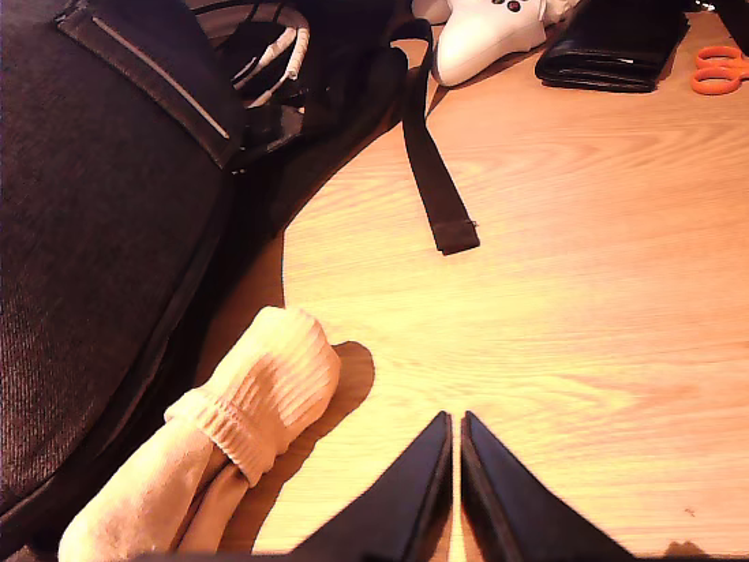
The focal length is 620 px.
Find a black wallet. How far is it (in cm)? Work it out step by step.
Pixel: (620, 38)
Edges: (559, 34), (677, 42)
Span in pixels = √((677 - 559)² + (42 - 34)²) = 118 px
Real span ≈ 8.3 cm
Distance = focal length × real span / span in pixels = 620 × 8.3 / 118 = 43.6 cm
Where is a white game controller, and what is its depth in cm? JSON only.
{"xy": [493, 10], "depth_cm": 46.7}
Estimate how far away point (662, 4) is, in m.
0.454
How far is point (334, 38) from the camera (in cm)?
52.4
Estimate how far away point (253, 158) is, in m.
0.446
